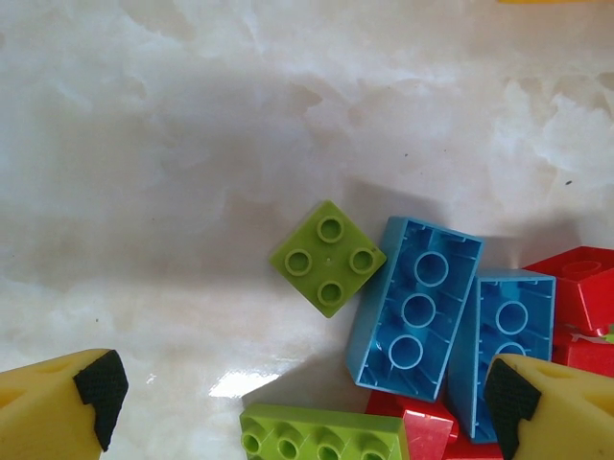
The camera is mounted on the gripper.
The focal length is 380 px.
Please work out how wide the blue brick located at x=408, y=316 is. (Unit: centimetres) 3.6 cm
What's the green square brick located at x=327, y=259's width in centimetres? 3.1 cm
How far is the blue brick located at x=408, y=316 from where the picture was taken in centimetres? 14.0 cm
Give me the direct distance from the red lego located at x=582, y=270 to the green square brick located at x=327, y=259. (Unit: centimetres) 10.1 cm
